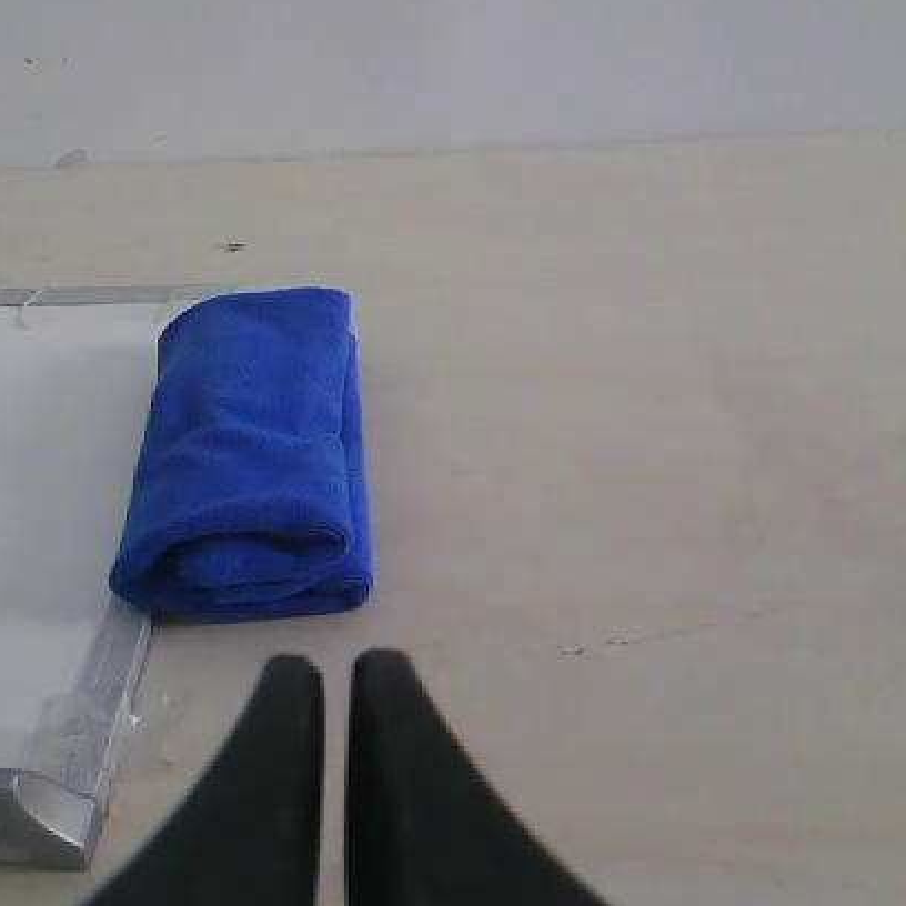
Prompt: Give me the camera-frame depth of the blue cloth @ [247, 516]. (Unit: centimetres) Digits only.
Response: 34.3

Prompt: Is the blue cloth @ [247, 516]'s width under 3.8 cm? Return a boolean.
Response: false

